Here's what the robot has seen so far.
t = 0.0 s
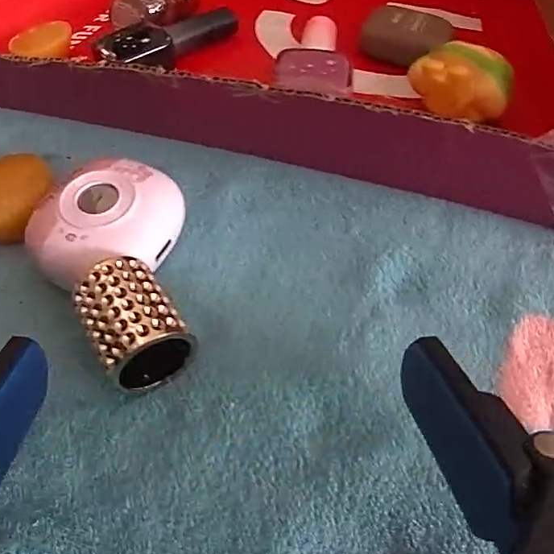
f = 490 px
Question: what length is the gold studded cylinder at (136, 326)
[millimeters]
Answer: 37 millimeters.

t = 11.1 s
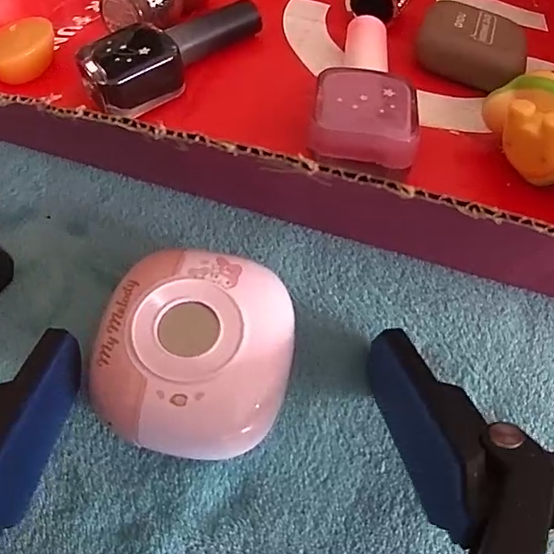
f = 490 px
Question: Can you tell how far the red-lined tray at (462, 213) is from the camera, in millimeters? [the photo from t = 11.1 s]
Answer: 96 millimeters.

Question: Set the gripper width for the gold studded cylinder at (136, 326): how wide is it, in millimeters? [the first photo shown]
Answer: 23 millimeters.

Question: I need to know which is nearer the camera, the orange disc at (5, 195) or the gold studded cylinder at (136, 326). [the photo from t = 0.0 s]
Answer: The gold studded cylinder.

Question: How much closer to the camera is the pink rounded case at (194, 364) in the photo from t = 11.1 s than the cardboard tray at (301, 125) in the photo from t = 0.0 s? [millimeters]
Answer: 65 millimeters.

